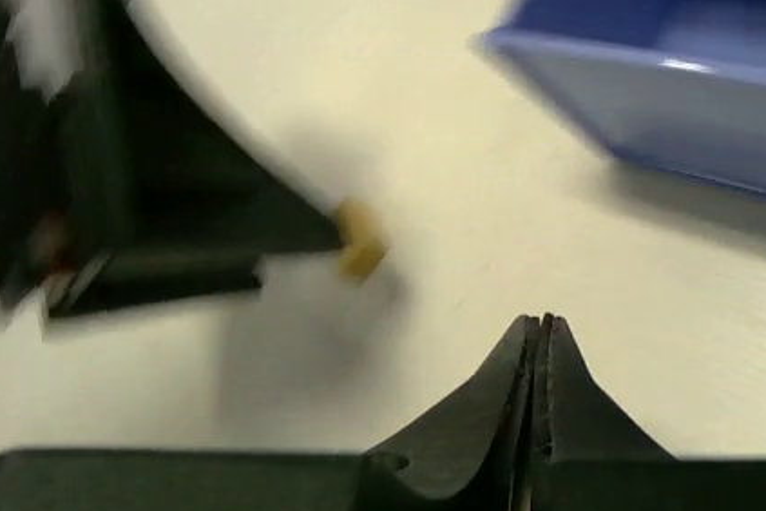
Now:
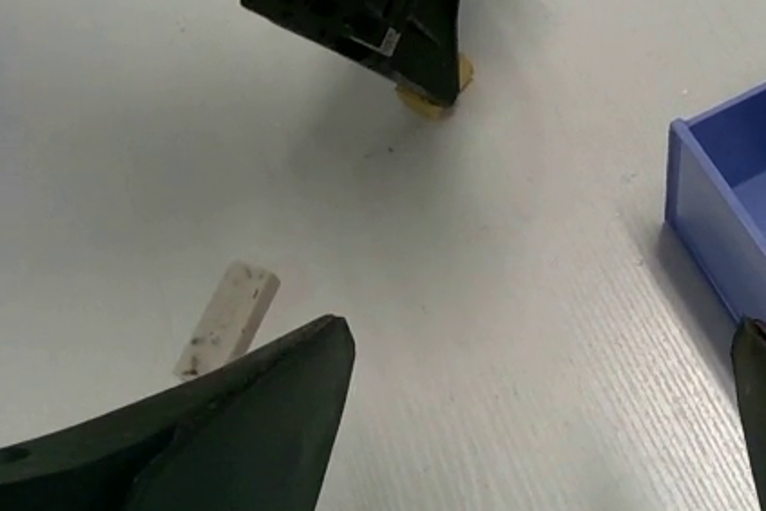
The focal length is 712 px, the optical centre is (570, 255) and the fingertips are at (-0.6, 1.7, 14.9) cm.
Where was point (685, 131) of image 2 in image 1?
[510, 36]
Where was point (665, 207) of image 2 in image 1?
[600, 145]
